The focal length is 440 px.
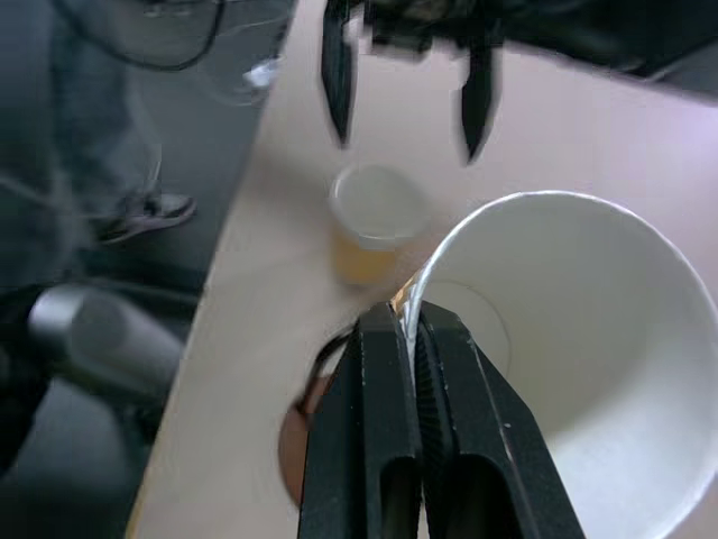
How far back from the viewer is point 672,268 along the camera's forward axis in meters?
0.093

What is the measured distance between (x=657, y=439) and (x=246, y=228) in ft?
1.068

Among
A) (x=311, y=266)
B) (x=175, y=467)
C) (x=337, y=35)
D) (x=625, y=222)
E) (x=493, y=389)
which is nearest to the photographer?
(x=493, y=389)

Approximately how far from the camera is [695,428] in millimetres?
92

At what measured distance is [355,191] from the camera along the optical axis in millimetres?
311

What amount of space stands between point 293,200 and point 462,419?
0.351 metres

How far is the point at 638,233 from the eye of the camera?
0.302 ft

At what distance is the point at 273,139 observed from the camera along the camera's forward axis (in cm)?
42.2

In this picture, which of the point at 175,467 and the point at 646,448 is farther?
the point at 175,467

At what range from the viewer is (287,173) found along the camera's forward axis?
1.337 ft

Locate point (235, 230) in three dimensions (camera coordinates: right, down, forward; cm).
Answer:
(-9.9, -3.2, 37.0)

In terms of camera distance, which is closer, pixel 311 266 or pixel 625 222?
pixel 625 222

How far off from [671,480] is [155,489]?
0.275 metres

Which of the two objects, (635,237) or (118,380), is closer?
(635,237)

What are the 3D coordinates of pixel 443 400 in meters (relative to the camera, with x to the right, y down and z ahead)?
(0.013, 0.019, 0.064)

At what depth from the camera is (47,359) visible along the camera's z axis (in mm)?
390

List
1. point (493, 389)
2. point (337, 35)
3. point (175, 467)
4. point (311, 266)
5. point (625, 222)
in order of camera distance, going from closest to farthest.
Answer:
point (493, 389) < point (625, 222) < point (337, 35) < point (175, 467) < point (311, 266)

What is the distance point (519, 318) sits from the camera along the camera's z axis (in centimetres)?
14.5

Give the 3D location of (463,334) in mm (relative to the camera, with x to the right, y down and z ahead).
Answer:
(19, 11, 74)

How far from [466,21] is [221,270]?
0.242 meters

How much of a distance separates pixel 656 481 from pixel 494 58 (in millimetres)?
196

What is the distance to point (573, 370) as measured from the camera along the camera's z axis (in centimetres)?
12.7
